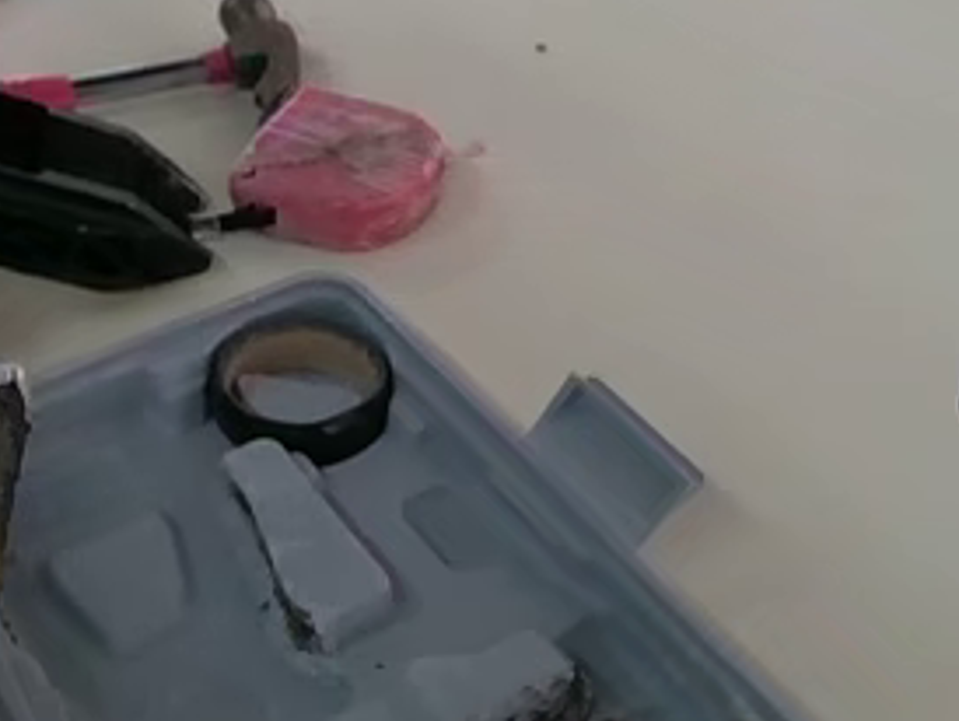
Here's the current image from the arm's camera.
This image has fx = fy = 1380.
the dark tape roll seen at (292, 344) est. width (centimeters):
5
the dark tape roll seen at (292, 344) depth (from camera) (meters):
0.34
